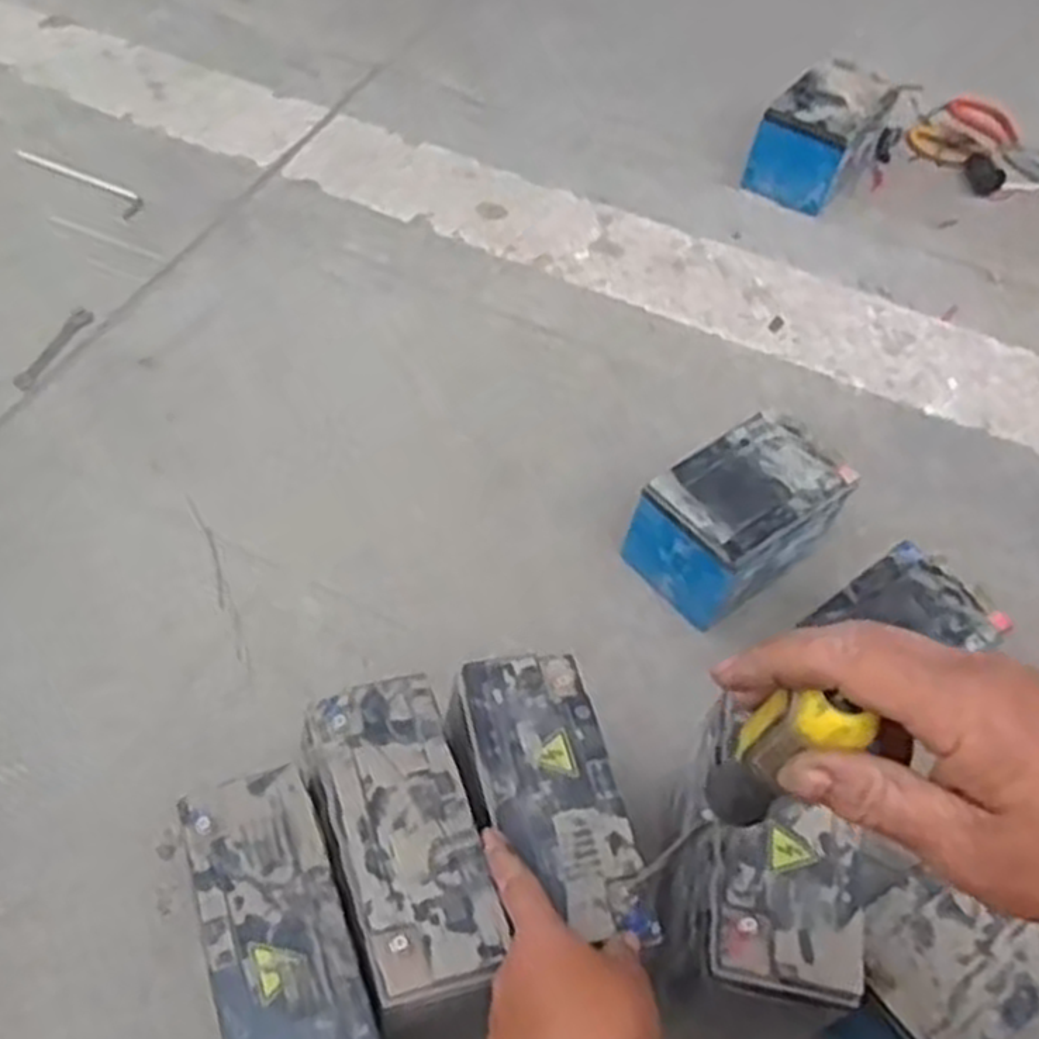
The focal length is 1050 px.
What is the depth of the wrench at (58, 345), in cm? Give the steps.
Opposite edges: (88, 310), (17, 389)
Real size across the line of sight ≈ 10.5 cm
Size in the image = √((88 - 17)² + (389 - 310)²) = 106 px
Distance = focal length · real size / size in the image = 1050 · 10.5 / 106 = 104.0 cm
